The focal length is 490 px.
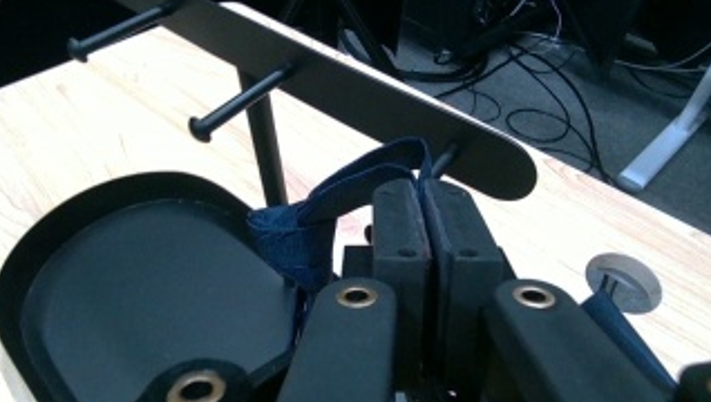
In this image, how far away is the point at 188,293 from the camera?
0.319 meters

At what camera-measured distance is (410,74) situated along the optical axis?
158.1cm

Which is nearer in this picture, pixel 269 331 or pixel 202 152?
pixel 269 331

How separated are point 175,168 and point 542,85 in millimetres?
1441

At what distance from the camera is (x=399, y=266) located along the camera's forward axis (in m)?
0.079

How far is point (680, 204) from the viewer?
4.038ft

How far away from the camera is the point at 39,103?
46.7cm

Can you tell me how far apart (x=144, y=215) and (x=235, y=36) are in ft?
0.745

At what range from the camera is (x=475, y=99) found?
1528mm

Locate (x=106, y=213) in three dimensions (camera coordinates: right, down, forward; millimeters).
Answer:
(-182, 9, 363)

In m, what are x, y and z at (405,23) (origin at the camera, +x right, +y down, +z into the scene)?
(0.175, -0.615, 1.675)

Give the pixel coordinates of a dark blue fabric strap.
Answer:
(336, 208)

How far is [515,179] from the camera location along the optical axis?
0.452 ft

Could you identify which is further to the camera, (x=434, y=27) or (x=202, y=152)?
(x=434, y=27)

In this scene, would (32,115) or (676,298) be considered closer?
(676,298)

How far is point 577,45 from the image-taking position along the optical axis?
67.10 inches

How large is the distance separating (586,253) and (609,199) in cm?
6.3

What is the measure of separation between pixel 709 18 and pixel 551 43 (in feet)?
1.591
